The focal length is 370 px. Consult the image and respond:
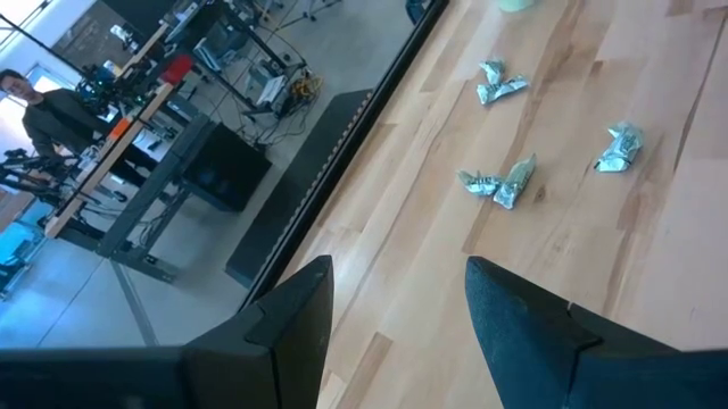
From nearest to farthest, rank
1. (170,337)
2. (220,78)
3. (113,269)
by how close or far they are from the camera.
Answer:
1. (170,337)
2. (220,78)
3. (113,269)

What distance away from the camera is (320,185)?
510 mm

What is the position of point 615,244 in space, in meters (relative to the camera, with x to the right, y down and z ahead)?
(0.172, 0.026, 0.252)

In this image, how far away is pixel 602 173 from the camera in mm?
286

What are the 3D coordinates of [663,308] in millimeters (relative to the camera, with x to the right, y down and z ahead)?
(177, 60, 217)

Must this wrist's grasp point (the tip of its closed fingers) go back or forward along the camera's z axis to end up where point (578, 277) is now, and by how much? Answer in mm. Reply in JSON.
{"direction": "forward", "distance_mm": 147}

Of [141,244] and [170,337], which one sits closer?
[170,337]

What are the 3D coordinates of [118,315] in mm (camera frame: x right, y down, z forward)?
(-2098, 907, 3079)

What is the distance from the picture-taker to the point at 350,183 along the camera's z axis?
19.36 inches

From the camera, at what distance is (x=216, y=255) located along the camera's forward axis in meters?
2.594

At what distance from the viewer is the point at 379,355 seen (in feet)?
1.057

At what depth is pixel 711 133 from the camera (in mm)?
253

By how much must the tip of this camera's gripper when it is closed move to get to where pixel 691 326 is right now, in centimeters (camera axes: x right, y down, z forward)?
(17.3, 4.8, 9.6)

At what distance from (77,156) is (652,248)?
3.200 m

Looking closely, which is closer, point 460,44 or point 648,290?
point 648,290

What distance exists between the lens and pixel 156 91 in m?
2.598

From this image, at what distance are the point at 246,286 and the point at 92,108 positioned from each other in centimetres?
191.2

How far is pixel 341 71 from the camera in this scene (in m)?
2.947

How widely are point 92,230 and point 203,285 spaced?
1.118 m

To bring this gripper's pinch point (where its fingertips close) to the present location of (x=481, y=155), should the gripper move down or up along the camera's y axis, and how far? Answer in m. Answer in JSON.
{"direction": "up", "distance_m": 0.073}

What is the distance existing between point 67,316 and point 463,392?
4925 millimetres

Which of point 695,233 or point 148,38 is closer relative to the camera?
point 695,233

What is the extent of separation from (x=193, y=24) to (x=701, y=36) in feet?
10.412

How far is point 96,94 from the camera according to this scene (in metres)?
2.829

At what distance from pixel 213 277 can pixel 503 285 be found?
2617 mm

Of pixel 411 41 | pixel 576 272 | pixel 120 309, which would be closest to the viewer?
pixel 576 272

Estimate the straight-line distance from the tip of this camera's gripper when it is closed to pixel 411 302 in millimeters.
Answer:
233
